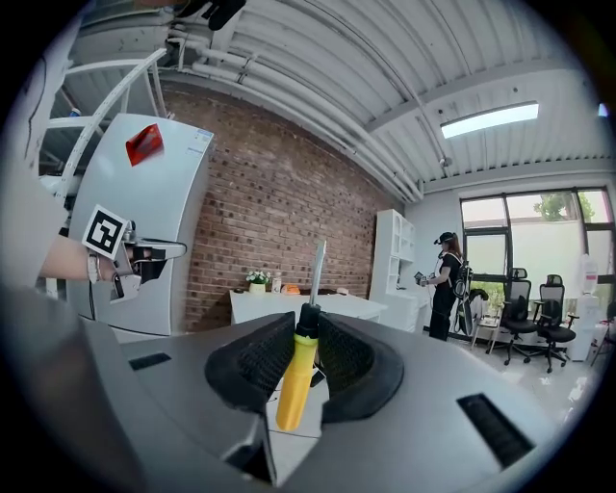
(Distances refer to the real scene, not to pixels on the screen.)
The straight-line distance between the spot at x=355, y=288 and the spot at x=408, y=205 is 7.3 ft.
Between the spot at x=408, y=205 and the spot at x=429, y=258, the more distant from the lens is the spot at x=408, y=205.
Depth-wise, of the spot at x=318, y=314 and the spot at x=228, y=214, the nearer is the spot at x=318, y=314.
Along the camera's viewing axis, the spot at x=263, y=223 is 3.9 ft out.
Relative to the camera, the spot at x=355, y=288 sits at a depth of 6.0 ft.
